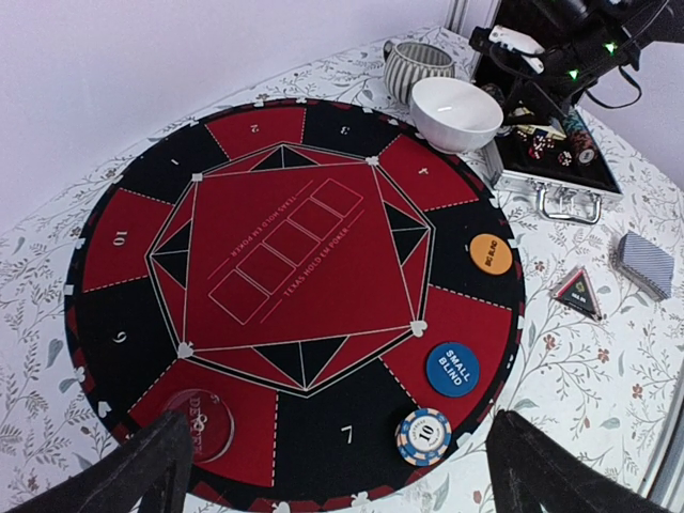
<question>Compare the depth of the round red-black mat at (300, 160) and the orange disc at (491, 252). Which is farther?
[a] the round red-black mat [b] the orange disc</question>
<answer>[a]</answer>
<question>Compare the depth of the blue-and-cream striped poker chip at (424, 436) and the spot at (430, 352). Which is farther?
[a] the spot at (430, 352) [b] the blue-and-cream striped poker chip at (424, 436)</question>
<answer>[a]</answer>
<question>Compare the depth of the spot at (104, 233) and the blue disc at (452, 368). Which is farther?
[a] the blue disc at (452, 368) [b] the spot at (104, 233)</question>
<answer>[b]</answer>
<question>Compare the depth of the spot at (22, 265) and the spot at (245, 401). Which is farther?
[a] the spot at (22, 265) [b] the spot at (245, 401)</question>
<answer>[a]</answer>
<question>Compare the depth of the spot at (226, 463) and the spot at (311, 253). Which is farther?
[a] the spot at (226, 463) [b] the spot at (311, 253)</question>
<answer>[b]</answer>
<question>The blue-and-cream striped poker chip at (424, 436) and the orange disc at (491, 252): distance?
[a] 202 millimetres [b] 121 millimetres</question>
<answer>[a]</answer>
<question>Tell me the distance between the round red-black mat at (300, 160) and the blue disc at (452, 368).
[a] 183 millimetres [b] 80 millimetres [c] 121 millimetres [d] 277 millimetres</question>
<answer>[d]</answer>
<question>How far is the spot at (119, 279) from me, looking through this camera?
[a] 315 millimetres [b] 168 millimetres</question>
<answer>[a]</answer>
